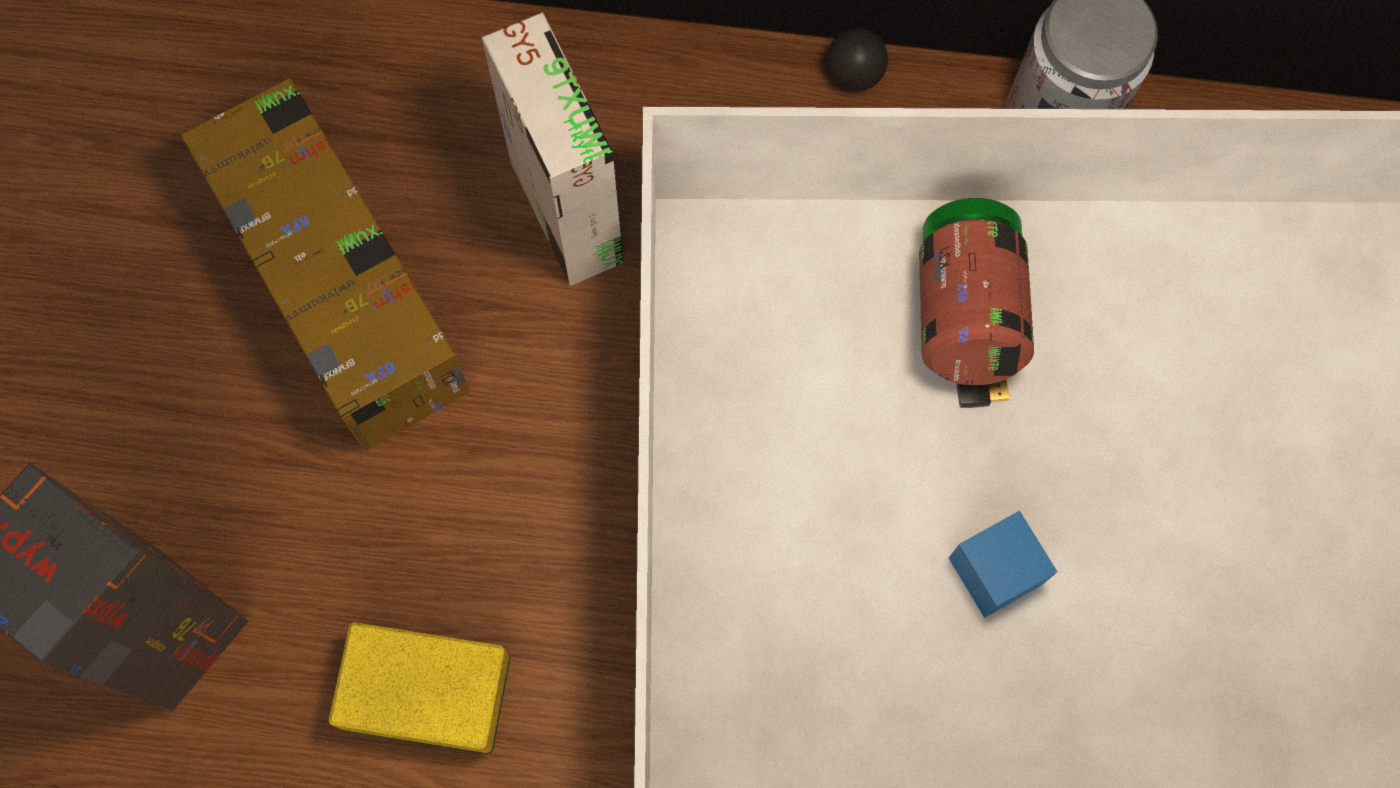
**Question:** Report the depth value at the jar at <1086, 56>. [centimeters] Tell me briefly.
**Answer:** Somewhere near 95.4 cm.

**Question:** i need the depth for the sponge at <420, 688>
[centimeters] Tell me briefly.
**Answer:** Estimated at 92.6 cm.

**Question:** Say how far the box at <327, 264> is from the sponge at <420, 688>. [centimeters] Tell me briefly.
**Answer:** ~24.9 cm

**Question:** Straight-line distance, the jar at <1086, 56> to the spot at pixel <813, 486>? [centimeters] Tell me briefly.
**Answer:** Looks like 29.6 cm.

**Question:** Please compute the straight-line distance between the spot at pixel <1154, 515> and the spot at pixel <1130, 75>. [centimeters] Tell me briefly.
**Answer:** About 26.0 cm.

